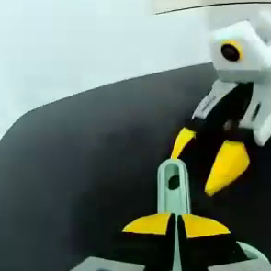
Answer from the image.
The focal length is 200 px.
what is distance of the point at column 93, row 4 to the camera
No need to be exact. The z-distance from the camera to the point at column 93, row 4 is 40 cm.
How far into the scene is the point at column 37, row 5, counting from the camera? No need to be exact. Looking through the camera, the point at column 37, row 5 is about 40 cm away.
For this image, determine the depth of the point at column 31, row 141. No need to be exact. In this image, the depth of the point at column 31, row 141 is roughly 42 cm.
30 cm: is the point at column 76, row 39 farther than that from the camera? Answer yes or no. yes
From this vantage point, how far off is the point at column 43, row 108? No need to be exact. In camera coordinates, the point at column 43, row 108 has a depth of 56 cm.
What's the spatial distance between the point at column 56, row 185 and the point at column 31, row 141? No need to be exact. The segment joining the point at column 56, row 185 and the point at column 31, row 141 has a length of 20 cm.
